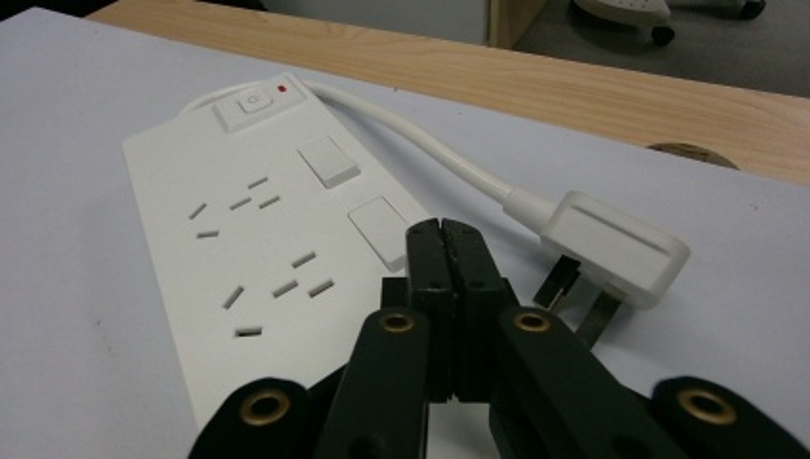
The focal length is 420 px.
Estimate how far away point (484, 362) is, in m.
0.078
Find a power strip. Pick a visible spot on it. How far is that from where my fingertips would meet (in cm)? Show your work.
Where the fingertips would meet: pixel (437, 253), depth ≈ 11.2 cm
Power strip: pixel (258, 238), depth ≈ 13.7 cm
Ahead = object depth − fingertip depth = 13.7 − 11.2 = 2.5 cm
Right of the fingertips ≈ -5.7 cm
Down from the fingertips ≈ -0.4 cm
Distance = √(ahead² + right² + down²) = √(2.5² + (-5.7)² + (-0.4)²) = 6.2 cm
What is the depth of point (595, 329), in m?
0.119
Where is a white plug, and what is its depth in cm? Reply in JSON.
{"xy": [612, 245], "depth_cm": 11.0}
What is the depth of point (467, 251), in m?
0.090
